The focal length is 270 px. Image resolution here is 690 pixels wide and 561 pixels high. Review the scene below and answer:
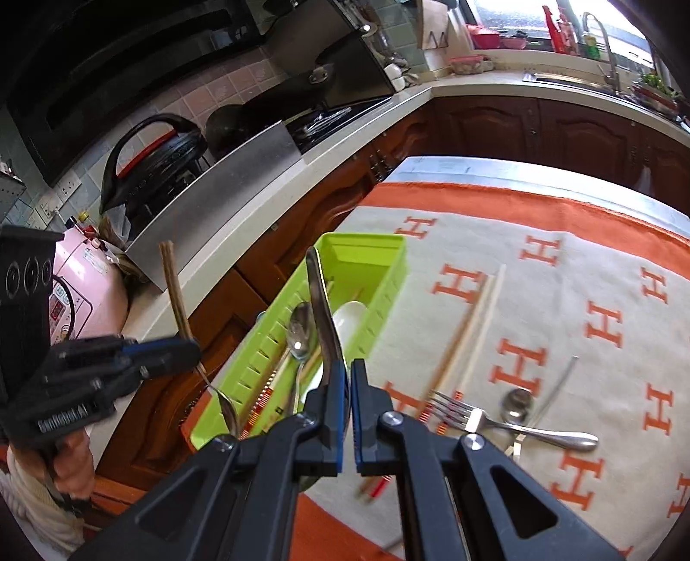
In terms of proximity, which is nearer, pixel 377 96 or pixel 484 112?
pixel 484 112

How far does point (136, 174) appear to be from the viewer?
0.338 metres

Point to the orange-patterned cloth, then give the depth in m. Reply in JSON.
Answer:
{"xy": [561, 302], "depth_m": 0.199}

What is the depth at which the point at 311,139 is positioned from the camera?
1.732ft

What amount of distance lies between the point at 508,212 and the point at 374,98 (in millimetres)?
697

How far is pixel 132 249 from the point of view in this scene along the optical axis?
27.8 cm

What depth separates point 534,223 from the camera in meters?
0.270

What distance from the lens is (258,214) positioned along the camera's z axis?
0.368 m

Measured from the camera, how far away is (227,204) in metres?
0.378

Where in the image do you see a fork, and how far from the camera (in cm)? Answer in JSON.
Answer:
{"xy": [475, 417], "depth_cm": 17.7}

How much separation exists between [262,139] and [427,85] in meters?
0.674

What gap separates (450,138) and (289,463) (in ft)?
3.238

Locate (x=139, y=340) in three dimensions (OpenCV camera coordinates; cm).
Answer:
(-28.5, 5.9, 27.9)

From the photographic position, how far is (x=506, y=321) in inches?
8.53

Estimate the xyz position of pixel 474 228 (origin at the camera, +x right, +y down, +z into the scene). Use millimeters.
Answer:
(167, -89, 305)

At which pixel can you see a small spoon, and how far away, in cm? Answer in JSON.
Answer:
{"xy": [518, 404], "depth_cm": 16.2}

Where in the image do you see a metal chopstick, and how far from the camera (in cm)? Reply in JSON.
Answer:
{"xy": [561, 384], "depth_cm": 15.8}

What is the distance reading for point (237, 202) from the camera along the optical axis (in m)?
0.389

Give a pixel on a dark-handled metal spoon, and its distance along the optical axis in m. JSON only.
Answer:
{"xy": [321, 315], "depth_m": 0.133}

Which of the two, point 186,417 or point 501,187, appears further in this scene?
point 186,417

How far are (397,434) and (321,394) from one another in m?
0.036

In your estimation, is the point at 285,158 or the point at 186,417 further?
the point at 285,158
